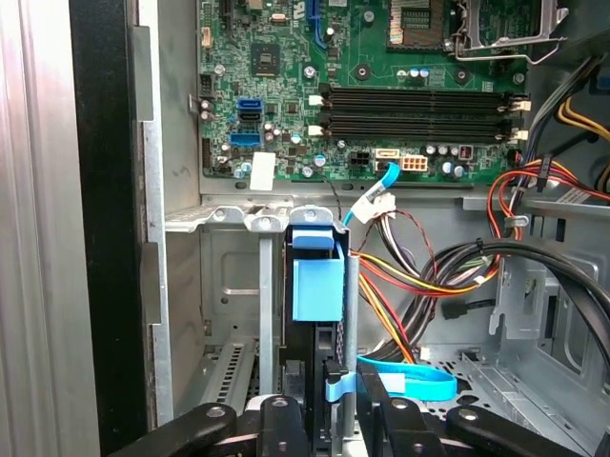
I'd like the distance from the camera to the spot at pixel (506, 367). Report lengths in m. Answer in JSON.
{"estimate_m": 0.304}
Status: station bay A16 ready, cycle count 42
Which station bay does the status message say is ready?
A16
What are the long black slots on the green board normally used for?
They hold memory modules for the computer.
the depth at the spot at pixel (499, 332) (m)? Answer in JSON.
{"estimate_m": 0.324}
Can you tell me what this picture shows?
It shows the inside of a metal computer case with a green board, bundled cables and bright blue plastic parts, with a black gripper at the bottom edge.
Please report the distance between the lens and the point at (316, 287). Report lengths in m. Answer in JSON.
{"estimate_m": 0.154}
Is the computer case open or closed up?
Open
